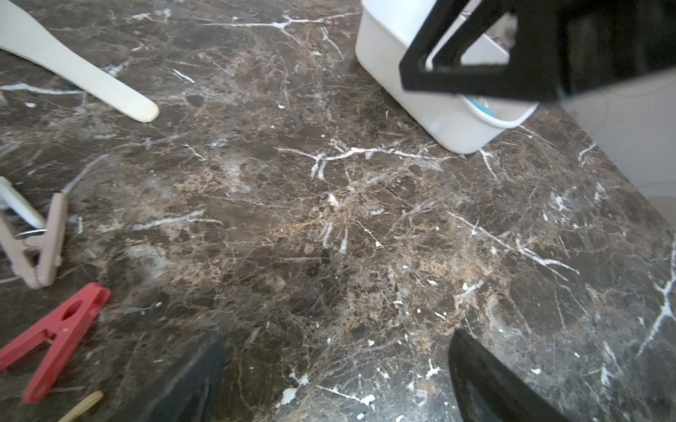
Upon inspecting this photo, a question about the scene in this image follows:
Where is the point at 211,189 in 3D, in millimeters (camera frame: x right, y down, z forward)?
(-107, -16, 205)

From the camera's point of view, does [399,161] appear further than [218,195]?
Yes

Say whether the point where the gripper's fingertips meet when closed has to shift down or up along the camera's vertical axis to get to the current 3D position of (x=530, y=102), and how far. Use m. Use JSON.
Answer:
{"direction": "up", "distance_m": 0.083}

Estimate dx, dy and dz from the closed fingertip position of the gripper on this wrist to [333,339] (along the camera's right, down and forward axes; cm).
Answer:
(-0.1, 4.2, 8.4)

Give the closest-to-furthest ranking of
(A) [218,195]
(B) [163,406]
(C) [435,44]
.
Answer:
(B) [163,406]
(C) [435,44]
(A) [218,195]

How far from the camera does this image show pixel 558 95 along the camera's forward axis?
0.230 feet

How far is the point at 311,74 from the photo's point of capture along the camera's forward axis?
306 mm

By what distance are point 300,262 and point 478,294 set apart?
0.175m

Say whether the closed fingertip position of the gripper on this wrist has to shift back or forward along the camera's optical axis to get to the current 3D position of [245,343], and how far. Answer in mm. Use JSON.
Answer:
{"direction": "forward", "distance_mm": 68}

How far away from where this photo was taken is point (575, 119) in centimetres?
50.0

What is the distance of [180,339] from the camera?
15.6 centimetres

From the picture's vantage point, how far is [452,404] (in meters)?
0.181

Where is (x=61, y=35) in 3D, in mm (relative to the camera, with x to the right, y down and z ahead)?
(-270, -161, 233)

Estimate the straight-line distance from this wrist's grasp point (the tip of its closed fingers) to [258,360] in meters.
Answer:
0.096

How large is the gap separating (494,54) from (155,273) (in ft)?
1.520

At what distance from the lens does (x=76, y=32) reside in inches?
9.42

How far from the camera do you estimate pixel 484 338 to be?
212mm

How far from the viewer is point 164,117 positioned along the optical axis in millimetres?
224

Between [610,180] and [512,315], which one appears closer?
[512,315]

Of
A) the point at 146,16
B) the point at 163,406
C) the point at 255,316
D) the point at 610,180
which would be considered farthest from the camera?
the point at 610,180

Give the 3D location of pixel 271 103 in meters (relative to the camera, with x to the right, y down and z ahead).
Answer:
(-0.071, -0.112, 0.267)

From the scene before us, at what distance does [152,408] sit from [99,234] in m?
0.166

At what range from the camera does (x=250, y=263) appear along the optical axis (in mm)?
187

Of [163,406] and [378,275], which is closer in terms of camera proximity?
[163,406]

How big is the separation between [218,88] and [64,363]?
9.45 inches

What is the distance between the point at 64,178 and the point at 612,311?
53.9cm

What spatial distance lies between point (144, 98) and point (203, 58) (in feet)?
0.276
